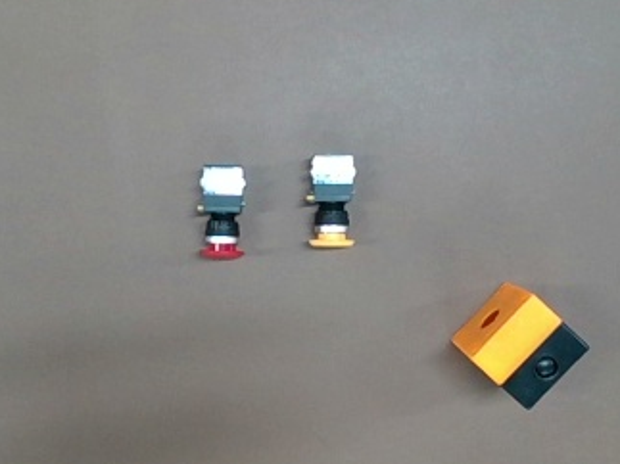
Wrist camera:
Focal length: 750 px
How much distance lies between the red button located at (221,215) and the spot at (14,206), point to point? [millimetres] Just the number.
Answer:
183
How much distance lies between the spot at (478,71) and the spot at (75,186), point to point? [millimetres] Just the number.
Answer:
358
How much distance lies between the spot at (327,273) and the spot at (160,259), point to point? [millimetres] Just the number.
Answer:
147
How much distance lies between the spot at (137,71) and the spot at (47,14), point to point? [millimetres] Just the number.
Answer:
89
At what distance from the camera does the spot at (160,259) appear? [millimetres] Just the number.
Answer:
645
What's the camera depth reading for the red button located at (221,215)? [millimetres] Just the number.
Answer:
625
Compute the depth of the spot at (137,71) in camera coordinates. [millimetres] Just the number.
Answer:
633
